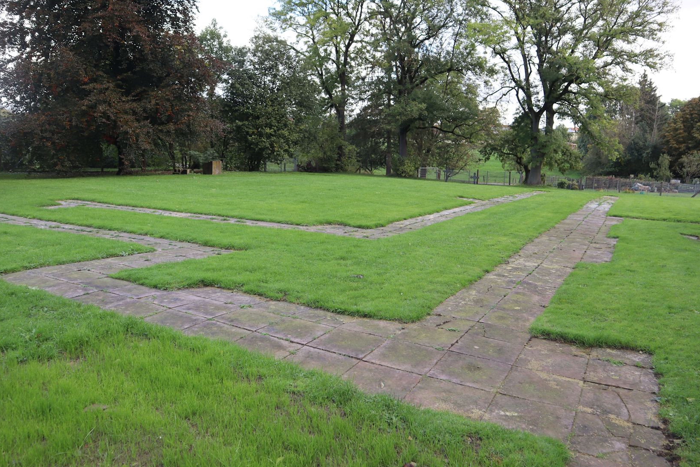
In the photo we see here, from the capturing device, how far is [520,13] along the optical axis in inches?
1184

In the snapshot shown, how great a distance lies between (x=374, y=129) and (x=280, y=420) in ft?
109

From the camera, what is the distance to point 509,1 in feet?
98.4

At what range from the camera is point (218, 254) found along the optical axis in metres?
6.56

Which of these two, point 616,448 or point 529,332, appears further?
point 529,332

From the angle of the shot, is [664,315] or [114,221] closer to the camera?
[664,315]

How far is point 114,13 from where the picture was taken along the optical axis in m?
18.4

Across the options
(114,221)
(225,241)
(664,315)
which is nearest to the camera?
(664,315)

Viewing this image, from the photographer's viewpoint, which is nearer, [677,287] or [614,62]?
[677,287]

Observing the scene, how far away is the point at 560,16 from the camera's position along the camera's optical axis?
2907 cm

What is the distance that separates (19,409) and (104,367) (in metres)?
0.57

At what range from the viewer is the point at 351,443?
2.26 meters

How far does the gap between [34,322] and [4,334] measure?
0.26 metres

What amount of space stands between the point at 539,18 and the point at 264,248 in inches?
1148

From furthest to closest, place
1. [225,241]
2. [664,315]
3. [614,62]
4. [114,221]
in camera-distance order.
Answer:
[614,62]
[114,221]
[225,241]
[664,315]

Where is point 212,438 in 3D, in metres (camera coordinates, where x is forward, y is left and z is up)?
(2.22, 0.71, -1.06)

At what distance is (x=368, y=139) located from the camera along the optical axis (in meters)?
36.9

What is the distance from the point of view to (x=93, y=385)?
2676mm

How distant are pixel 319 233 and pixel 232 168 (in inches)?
948

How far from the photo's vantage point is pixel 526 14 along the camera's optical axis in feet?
96.8

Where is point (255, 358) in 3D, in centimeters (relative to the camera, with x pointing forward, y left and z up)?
(313, 69, -91)

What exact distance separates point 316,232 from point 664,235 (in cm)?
753

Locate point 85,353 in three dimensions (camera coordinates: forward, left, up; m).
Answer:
(3.13, 1.94, -0.88)
